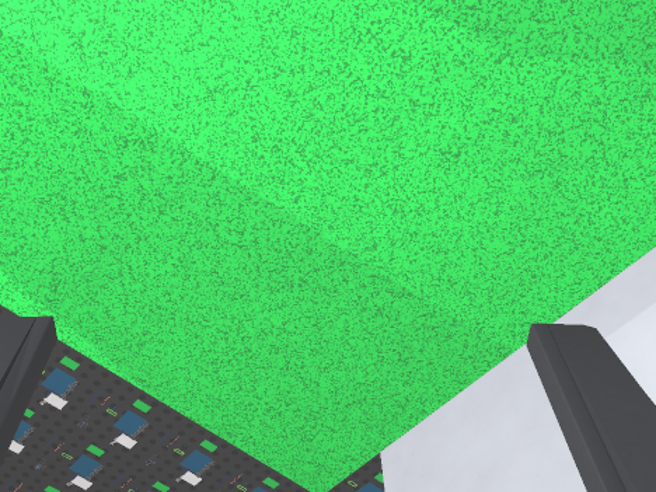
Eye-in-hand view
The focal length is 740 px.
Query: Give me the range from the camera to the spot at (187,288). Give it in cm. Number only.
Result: 58.9
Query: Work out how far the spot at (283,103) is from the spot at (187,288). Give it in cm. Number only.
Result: 17.5
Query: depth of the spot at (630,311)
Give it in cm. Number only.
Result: 71.8
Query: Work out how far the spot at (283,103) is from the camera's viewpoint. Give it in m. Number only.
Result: 0.509
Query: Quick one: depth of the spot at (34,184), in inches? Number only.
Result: 21.1
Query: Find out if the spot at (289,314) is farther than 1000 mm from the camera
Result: no
